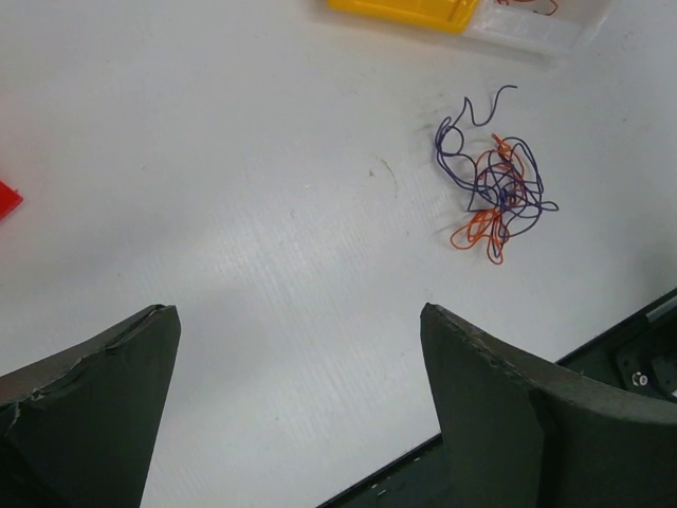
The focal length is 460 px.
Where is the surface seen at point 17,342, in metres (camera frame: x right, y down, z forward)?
(-0.228, 0.063, 0.306)

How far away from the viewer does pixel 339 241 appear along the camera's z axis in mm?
384

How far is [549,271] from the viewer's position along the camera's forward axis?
1.477 feet

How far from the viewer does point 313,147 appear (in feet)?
1.243

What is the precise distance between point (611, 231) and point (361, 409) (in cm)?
30.7

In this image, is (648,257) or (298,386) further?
(648,257)

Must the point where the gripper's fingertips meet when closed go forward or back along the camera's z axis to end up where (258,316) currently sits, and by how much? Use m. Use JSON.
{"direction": "forward", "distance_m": 0.213}

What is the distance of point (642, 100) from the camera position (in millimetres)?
491

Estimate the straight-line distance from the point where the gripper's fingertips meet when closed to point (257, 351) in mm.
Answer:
225

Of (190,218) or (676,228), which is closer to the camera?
(190,218)

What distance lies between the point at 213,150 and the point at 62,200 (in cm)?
11.6

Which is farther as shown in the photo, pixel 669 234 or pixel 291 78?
pixel 669 234

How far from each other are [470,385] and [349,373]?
0.286 m

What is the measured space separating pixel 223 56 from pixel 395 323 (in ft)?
0.851

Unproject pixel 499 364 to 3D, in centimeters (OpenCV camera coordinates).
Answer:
(3.2, 2.2, 9.5)

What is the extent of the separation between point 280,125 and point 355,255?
0.404ft

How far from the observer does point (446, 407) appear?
0.408 feet

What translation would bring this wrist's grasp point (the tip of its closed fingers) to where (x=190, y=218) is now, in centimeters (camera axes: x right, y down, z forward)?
(-10.1, -4.7, 19.8)

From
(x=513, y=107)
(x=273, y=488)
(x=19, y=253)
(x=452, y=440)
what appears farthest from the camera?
(x=513, y=107)

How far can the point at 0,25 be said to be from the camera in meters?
0.307

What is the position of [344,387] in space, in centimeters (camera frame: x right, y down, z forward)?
(0.4, 11.1, 38.3)

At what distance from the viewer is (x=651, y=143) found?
49.3 centimetres

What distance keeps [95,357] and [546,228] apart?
0.437m

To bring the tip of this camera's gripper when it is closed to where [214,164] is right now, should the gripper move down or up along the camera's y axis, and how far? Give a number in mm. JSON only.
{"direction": "up", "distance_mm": 90}

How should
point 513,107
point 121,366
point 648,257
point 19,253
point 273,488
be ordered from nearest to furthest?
point 121,366 → point 19,253 → point 273,488 → point 513,107 → point 648,257

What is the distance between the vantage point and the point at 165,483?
0.336m

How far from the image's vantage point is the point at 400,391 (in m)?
0.399
